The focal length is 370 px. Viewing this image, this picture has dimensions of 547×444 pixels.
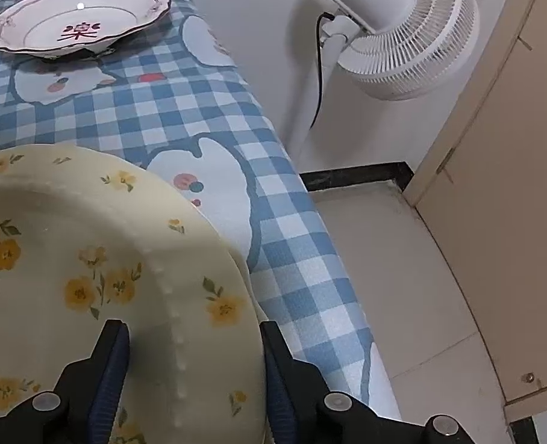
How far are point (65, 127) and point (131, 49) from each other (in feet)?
0.38

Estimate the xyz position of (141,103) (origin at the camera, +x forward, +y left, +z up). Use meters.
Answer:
(0.241, 0.090, 0.085)

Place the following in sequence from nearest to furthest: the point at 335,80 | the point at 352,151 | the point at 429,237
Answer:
the point at 335,80 → the point at 352,151 → the point at 429,237

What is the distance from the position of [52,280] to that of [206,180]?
10.8 centimetres

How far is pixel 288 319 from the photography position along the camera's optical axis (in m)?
0.17

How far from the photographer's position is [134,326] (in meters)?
0.11

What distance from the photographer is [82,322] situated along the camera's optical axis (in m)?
0.12

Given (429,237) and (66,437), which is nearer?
(66,437)

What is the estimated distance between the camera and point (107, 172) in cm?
13.2

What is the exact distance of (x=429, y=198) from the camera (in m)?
1.22

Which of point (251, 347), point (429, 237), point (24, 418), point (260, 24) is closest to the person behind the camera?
point (24, 418)

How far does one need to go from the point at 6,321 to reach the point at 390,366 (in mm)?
998

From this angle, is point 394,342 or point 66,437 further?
point 394,342

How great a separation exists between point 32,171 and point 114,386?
0.322 feet

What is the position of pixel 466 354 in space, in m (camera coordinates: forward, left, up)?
(1.008, -0.631, -0.393)

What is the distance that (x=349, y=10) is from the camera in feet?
1.64

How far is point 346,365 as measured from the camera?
16.4 cm

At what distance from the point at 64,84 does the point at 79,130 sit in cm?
6.6

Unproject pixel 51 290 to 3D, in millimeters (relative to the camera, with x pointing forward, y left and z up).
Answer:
(124, 85, -27)

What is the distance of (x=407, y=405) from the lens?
34.79 inches

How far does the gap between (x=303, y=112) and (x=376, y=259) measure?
61.6 cm

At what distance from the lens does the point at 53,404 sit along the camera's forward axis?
63 mm

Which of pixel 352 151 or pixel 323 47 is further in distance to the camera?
pixel 352 151
